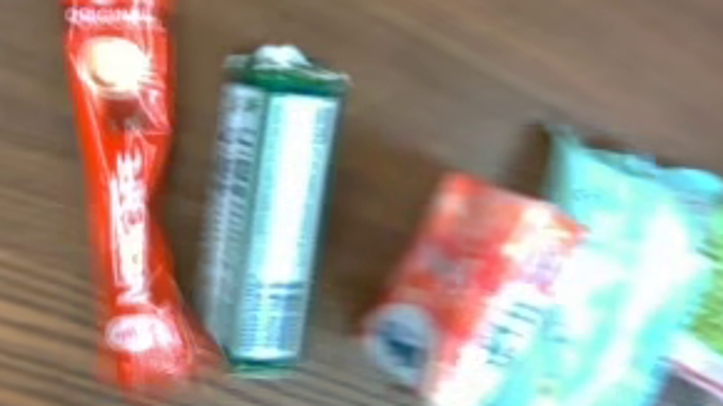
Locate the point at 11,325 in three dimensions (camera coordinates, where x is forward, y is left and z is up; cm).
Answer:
(24.4, 11.2, -3.9)

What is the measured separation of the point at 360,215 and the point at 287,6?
0.078 metres

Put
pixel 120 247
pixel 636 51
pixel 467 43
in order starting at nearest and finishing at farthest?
pixel 120 247 < pixel 467 43 < pixel 636 51

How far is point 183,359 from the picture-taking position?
0.864 feet

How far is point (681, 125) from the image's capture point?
0.354 meters

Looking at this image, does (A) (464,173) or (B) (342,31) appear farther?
(A) (464,173)

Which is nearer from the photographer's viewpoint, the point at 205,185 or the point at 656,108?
the point at 205,185

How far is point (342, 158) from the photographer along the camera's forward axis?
0.936ft

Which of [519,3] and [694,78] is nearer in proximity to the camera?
[519,3]

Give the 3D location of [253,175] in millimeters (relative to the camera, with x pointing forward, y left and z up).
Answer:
(239, 33, 8)

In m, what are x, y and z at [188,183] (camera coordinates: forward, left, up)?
(0.261, 0.057, 0.007)

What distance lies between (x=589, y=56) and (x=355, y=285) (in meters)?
0.122

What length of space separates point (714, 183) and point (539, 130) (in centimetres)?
8.3

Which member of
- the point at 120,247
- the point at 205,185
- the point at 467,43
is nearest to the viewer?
the point at 120,247

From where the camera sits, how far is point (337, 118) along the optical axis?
281mm

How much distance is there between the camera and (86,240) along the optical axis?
0.249 meters

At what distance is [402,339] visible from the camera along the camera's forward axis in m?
0.282

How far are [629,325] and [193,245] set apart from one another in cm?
16.5

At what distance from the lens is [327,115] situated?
24.3 centimetres

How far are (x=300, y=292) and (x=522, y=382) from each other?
105 millimetres

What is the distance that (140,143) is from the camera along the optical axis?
0.238 meters

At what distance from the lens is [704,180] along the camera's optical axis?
0.352m

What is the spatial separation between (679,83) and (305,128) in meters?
0.179
